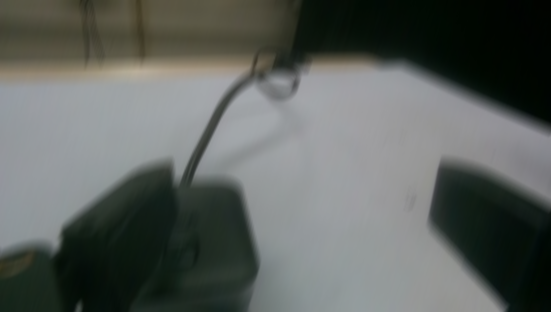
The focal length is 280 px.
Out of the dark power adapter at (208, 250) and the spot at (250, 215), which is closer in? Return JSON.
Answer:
{"result": "dark power adapter at (208, 250)"}
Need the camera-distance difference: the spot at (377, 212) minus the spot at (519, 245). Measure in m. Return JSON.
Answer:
{"result_m": 0.178}
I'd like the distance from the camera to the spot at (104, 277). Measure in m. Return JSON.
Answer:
{"result_m": 0.058}
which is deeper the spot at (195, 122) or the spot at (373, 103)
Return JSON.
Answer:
{"result": "spot at (373, 103)"}
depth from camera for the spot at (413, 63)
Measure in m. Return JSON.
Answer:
{"result_m": 1.049}
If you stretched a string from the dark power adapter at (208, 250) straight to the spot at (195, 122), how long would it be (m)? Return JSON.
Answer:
{"result_m": 0.208}
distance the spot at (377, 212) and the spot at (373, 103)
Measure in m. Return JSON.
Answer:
{"result_m": 0.245}
